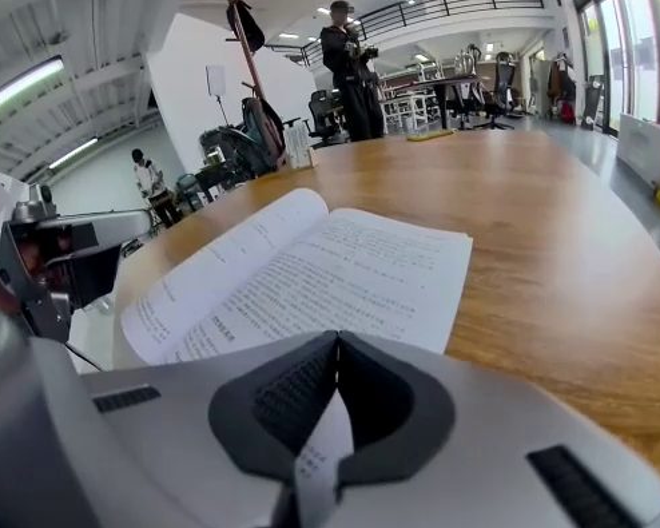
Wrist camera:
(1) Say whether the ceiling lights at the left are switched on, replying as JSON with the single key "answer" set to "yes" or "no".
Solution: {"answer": "yes"}
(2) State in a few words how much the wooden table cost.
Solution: Can't tell from the photo.
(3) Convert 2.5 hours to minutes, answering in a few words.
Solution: 150 minutes
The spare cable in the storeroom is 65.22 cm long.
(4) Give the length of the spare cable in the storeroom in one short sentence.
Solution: The spare cable is 65.22 cm long.
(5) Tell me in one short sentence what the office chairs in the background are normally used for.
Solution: They are normally used for sitting on.
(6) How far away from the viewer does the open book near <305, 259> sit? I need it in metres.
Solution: 0.21
